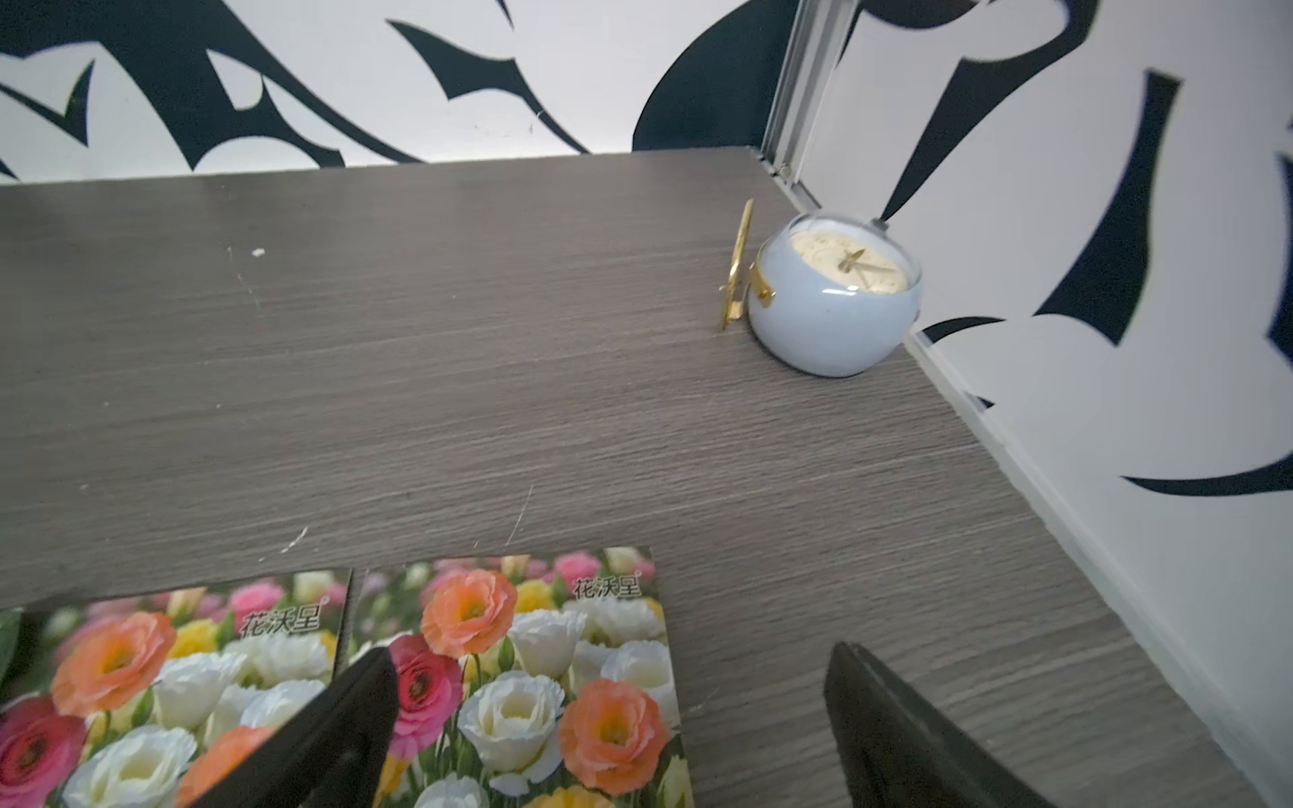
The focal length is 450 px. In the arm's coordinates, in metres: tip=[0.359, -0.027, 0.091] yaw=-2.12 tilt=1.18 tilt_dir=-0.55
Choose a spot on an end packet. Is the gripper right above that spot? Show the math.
End packet: pixel (532, 629)
Where the gripper would land: (624, 726)
Gap right in the image ≈ -0.035 m
Gap up in the image ≈ 0.027 m
Image right, in the arm's axes = (cos(yaw), sin(yaw)) = (cos(-2.12), sin(-2.12)) = (-0.522, -0.853)
Image up, in the arm's axes = (-sin(yaw), cos(yaw)) = (0.853, -0.522)
Move = gap right × image right + gap up × image up = -0.035 × (-0.522, -0.853) + 0.027 × (0.853, -0.522) = (0.041, 0.016) m
New position = tip + move = (0.359, -0.027) + (0.041, 0.016) = (0.400, -0.011) m
Length of the move = √(0.041² + 0.016²) = 0.044 m
Lined up (within 0.02 m)? 0.044 ≥ 0.02, so no
